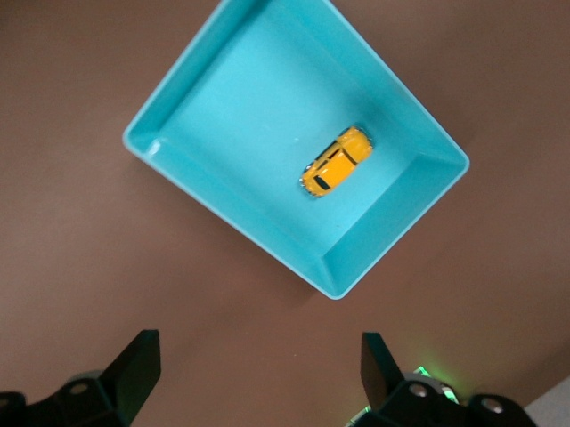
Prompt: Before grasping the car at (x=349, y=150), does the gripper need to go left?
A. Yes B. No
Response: B. No

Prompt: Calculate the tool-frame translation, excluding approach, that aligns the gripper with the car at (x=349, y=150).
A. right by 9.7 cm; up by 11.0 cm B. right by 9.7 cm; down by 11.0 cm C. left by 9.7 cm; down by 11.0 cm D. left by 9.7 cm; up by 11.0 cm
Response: A. right by 9.7 cm; up by 11.0 cm

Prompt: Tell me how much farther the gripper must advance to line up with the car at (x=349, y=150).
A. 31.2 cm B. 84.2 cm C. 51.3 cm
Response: A. 31.2 cm

